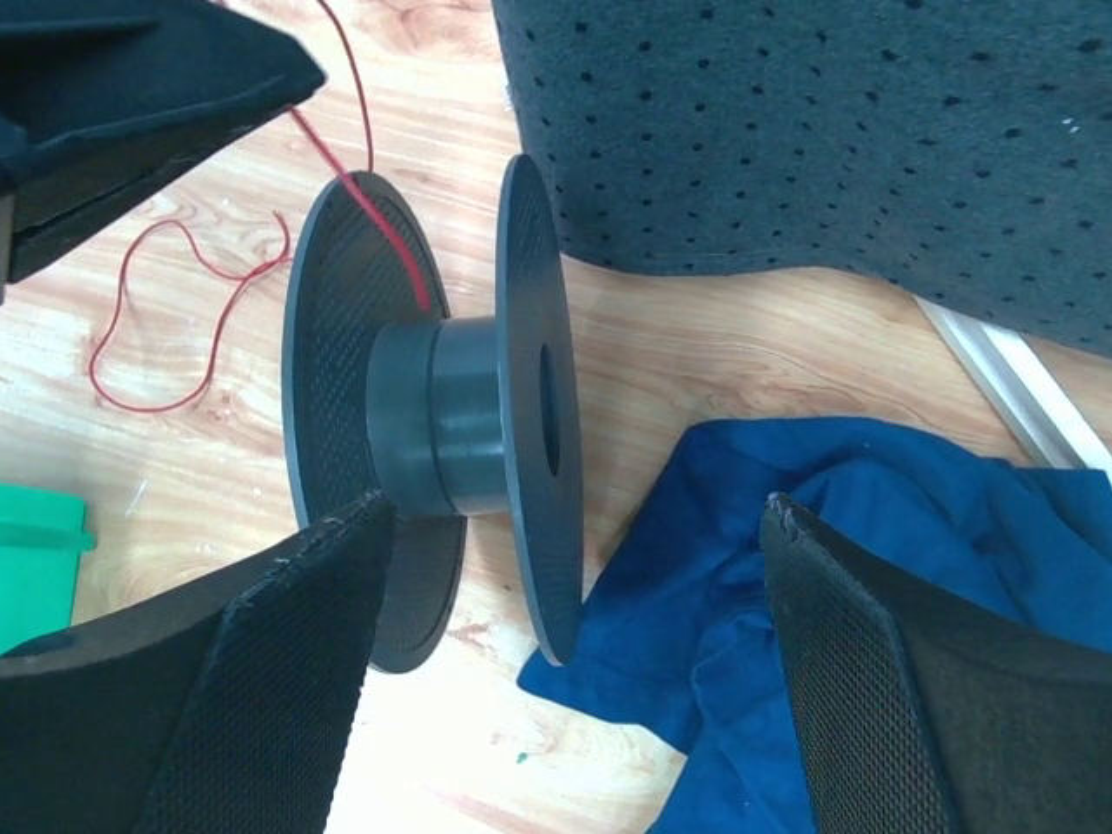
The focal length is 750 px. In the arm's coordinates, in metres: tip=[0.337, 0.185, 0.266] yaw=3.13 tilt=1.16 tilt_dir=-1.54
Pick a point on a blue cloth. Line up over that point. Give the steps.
Blue cloth: at (1013, 534)
Going straight down, the gripper lands at: (633, 586)
Gap right in the picture ≈ 0.163 m
Gap up in the picture ≈ 0.018 m
Picture right, in the arm's axes = (cos(yaw), sin(yaw)) = (cos(3.13), sin(3.13)) = (-1.000, 0.012)
Picture up, in the arm's axes = (-sin(yaw), cos(yaw)) = (-0.012, -1.000)
Move = gap right × picture right + gap up × picture up = 0.163 × (-1.000, 0.012) + 0.018 × (-0.012, -1.000) = (-0.163, -0.016) m
Target = tip + move = (0.337, 0.185) + (-0.163, -0.016) = (0.174, 0.169) m
Distance to move = √((-0.163)² + (-0.016)²) = 0.164 m
Already lined up (within 0.02 m)? 0.164 ≥ 0.02, so no
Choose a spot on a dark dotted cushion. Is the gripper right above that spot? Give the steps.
Dark dotted cushion: at (1059, 160)
Going straight down, the gripper lands at: (633, 586)
Gap right in the picture ≈ 0.134 m
Gap up in the picture ≈ 0.109 m
Picture right, in the arm's axes = (cos(yaw), sin(yaw)) = (cos(3.13), sin(3.13)) = (-1.000, 0.012)
Picture up, in the arm's axes = (-sin(yaw), cos(yaw)) = (-0.012, -1.000)
Move = gap right × picture right + gap up × picture up = 0.134 × (-1.000, 0.012) + 0.109 × (-0.012, -1.000) = (-0.135, -0.107) m
Target = tip + move = (0.337, 0.185) + (-0.135, -0.107) = (0.202, 0.078) m
Distance to move = √((-0.135)² + (-0.107)²) = 0.172 m
Lined up (within 0.02 m)? 0.172 ≥ 0.02, so no
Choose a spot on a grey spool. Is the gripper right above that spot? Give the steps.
Grey spool: at (430, 398)
Going straight down, the gripper lands at: (633, 586)
Gap right in the picture ≈ -0.063 m
Gap up in the picture ≈ 0.053 m
Picture right, in the arm's axes = (cos(yaw), sin(yaw)) = (cos(3.13), sin(3.13)) = (-1.000, 0.012)
Picture up, in the arm's axes = (-sin(yaw), cos(yaw)) = (-0.012, -1.000)
Move = gap right × picture right + gap up × picture up = -0.063 × (-1.000, 0.012) + 0.053 × (-0.012, -1.000) = (0.062, -0.054) m
Target = tip + move = (0.337, 0.185) + (0.062, -0.054) = (0.399, 0.131) m
Distance to move = √(0.062² + (-0.054)²) = 0.082 m
Lined up (within 0.02 m)? 0.082 ≥ 0.02, so no
